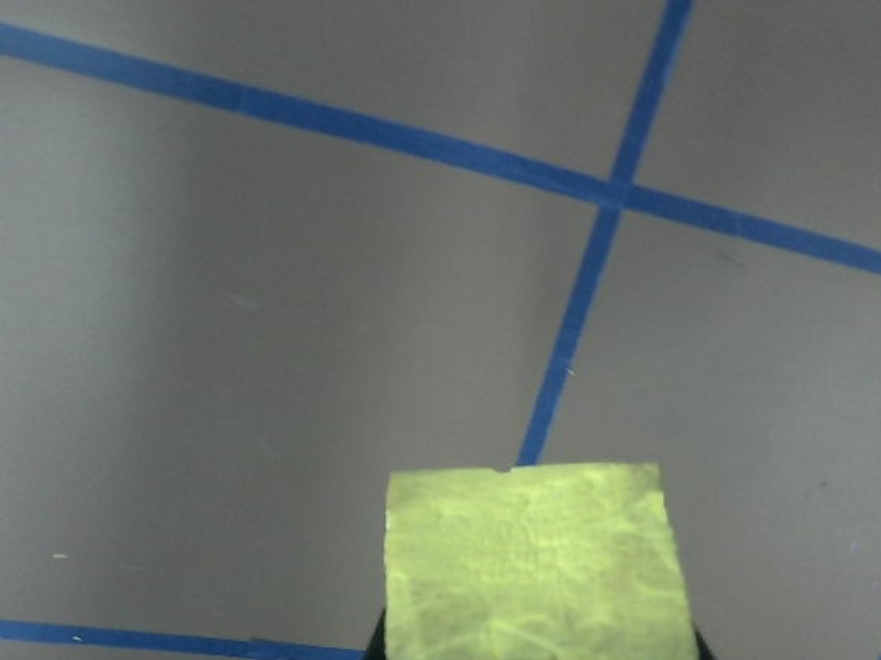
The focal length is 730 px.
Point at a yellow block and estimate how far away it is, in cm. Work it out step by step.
Position in the image: (542, 638)
Opposite edges: (387, 611), (687, 611)
Apparent span = 687 - 387 = 300 px
True span ≈ 5.5 cm
Depth = focal length × true span / apparent span = 730 × 5.5 / 300 = 13.4 cm
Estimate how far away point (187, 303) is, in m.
0.28
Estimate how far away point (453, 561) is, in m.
0.15
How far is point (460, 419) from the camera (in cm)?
31.1
